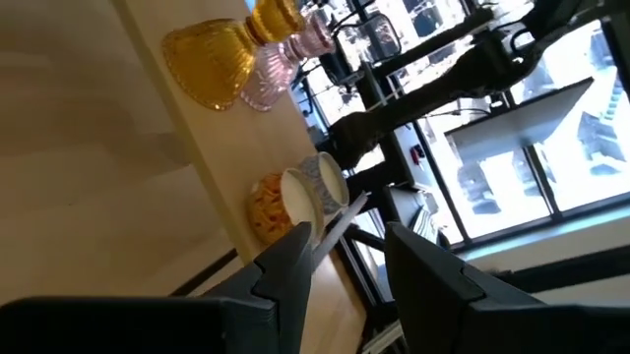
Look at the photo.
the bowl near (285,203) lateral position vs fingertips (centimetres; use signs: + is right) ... -3.3
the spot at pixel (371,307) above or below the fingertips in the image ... below
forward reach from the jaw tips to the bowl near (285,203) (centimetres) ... 10.8
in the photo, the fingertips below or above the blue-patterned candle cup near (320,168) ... below
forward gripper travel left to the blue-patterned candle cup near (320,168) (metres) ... 0.188
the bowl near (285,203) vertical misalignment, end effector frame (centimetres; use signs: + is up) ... -3.6
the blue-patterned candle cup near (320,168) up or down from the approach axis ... down
